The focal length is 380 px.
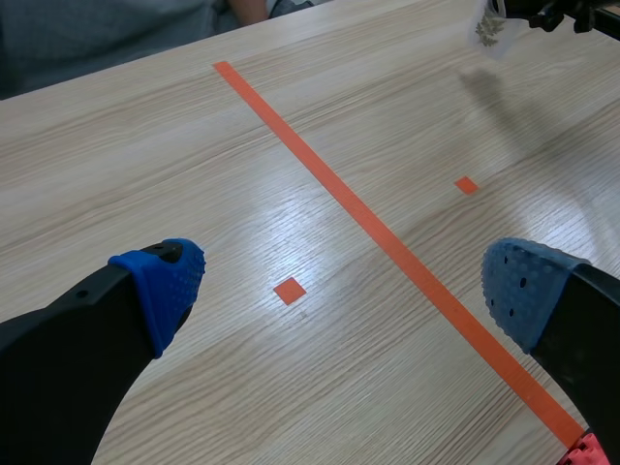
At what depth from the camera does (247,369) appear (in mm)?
285

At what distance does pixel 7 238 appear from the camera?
336 mm

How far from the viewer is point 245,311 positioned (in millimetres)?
309

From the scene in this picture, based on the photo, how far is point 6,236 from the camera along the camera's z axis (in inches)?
13.28

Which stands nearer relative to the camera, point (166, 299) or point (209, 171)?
point (166, 299)

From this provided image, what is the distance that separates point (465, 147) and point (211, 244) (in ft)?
0.962

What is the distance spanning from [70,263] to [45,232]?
0.046m

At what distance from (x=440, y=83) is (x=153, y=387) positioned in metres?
0.465

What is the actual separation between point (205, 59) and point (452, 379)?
0.467m

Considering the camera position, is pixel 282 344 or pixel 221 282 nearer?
pixel 282 344

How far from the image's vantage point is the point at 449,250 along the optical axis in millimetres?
348

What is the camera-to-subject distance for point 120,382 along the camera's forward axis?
8.3 cm

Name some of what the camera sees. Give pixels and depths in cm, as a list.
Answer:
- bench (292,145): 41.3 cm

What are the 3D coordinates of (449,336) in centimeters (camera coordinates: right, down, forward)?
(10.9, 7.7, 30.4)

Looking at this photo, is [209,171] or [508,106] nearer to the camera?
[209,171]

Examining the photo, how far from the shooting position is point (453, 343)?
0.988 feet

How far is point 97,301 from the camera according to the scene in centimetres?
7.5

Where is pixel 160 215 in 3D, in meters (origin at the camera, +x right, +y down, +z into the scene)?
(-0.143, -0.023, 0.356)
